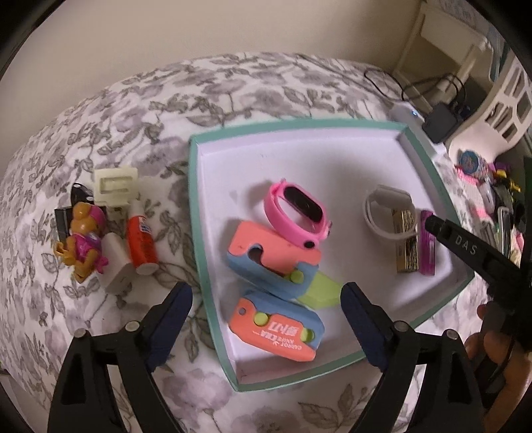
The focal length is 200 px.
### Would the pink watch be too wide for fingers opened to 1in? Return a boolean.
true

### The pink watch is the destination. Which way should the orange glue tube be pushed: left or right?
right

